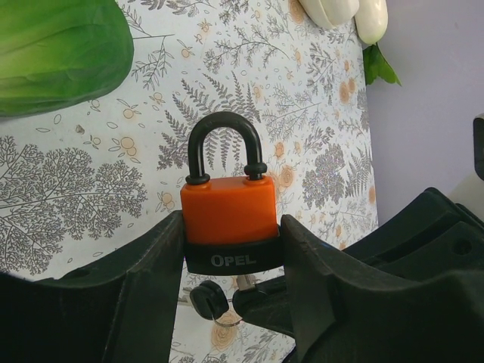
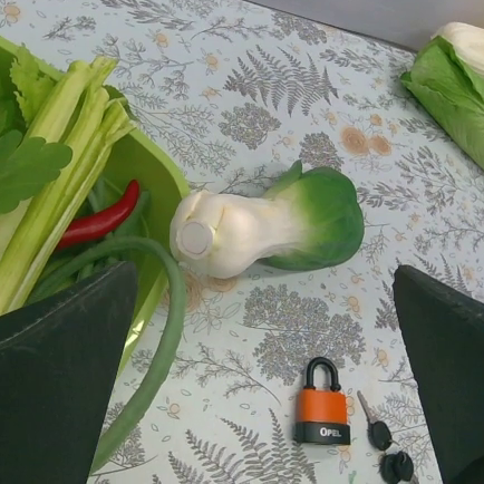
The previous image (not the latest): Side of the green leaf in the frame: right.
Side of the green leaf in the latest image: left.
